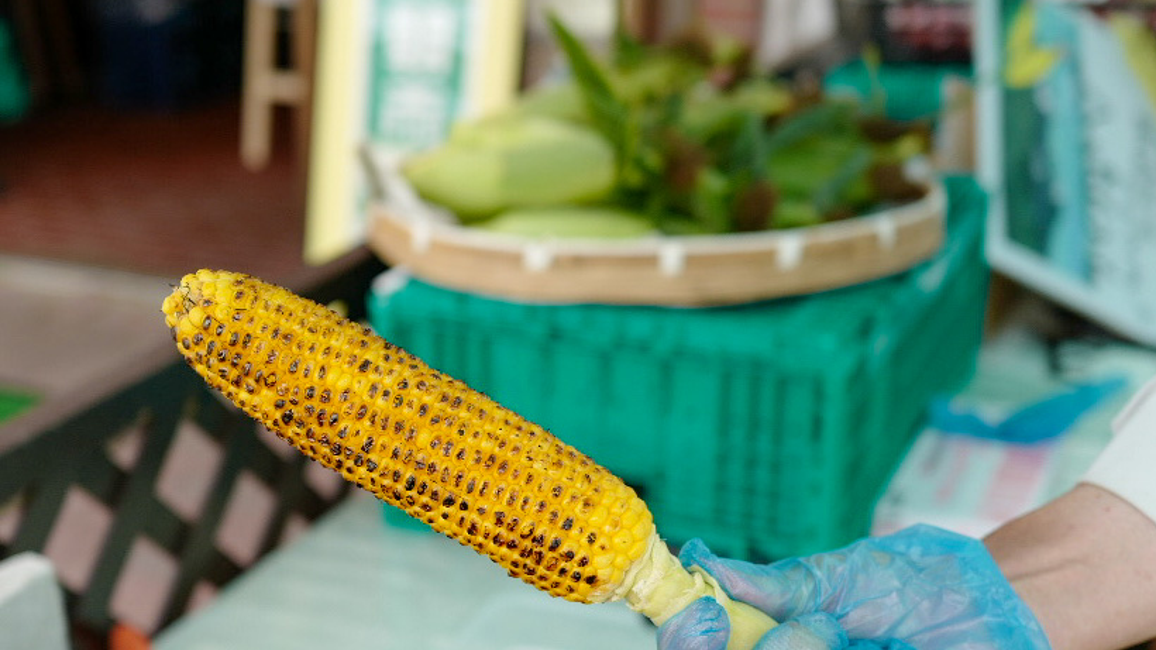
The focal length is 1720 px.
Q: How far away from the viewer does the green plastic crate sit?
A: 4.5 ft
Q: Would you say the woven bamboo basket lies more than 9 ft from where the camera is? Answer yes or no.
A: no
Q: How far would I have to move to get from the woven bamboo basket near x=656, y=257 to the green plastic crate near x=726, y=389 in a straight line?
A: 0.4 ft
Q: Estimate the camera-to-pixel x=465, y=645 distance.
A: 4.5 ft
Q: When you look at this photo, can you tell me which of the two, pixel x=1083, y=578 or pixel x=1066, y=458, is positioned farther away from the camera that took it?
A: pixel x=1066, y=458
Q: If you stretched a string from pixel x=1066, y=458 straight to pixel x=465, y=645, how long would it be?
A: 2.0 ft
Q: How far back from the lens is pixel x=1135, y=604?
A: 3.5 ft
